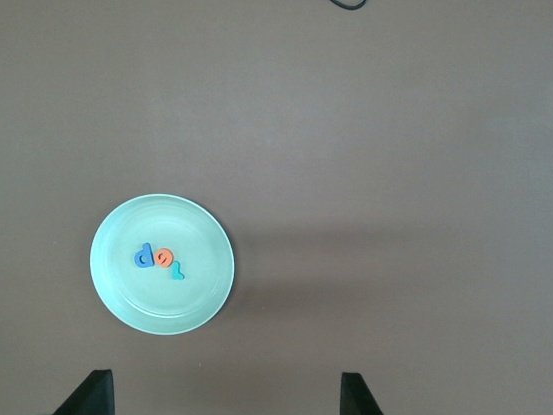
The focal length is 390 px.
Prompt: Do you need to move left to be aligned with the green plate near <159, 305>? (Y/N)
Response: Y

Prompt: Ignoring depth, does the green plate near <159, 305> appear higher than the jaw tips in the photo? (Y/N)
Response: Y

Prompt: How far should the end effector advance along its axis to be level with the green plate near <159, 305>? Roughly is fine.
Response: approx. 0.39 m

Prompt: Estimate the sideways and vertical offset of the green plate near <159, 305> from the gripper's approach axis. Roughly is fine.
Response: left: 0.13 m and down: 0.08 m

